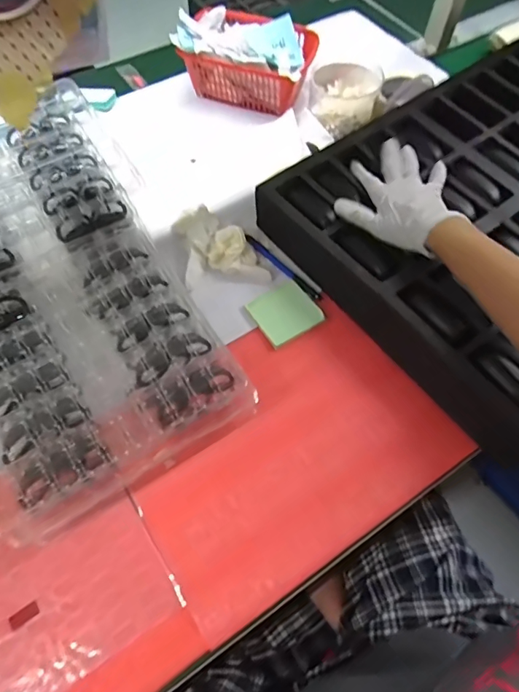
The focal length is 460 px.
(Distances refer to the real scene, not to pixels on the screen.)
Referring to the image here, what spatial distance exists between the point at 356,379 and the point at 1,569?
0.413m

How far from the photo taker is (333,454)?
49.8 centimetres

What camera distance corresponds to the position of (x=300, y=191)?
1.978ft

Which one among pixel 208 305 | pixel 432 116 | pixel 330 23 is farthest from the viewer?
pixel 330 23

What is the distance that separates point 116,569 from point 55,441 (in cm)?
13.7

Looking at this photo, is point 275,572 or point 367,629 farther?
point 367,629

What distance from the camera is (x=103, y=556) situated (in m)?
0.448

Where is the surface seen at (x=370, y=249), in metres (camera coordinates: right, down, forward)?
(0.135, -0.118, 0.558)

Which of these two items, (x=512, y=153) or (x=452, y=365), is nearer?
(x=452, y=365)

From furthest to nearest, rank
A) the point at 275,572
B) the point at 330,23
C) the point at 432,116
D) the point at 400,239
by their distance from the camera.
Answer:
the point at 330,23 > the point at 432,116 > the point at 400,239 > the point at 275,572

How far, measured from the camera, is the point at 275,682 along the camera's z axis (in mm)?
591

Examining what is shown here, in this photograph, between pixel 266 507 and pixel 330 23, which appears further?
pixel 330 23

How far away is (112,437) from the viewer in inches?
17.13

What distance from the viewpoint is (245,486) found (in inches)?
18.76

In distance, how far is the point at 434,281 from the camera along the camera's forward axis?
20.42 inches

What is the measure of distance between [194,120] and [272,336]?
0.464 meters

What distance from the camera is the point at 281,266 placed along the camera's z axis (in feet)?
2.024

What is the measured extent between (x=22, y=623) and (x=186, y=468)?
0.198 metres

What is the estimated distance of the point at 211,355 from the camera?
0.487 metres

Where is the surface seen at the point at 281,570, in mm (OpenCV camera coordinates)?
(21, 217, 441)

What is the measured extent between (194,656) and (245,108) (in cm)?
80.4

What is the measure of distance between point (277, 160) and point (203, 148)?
128 millimetres

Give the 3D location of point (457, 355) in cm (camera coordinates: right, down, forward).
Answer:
(20.7, 1.0, 47.9)
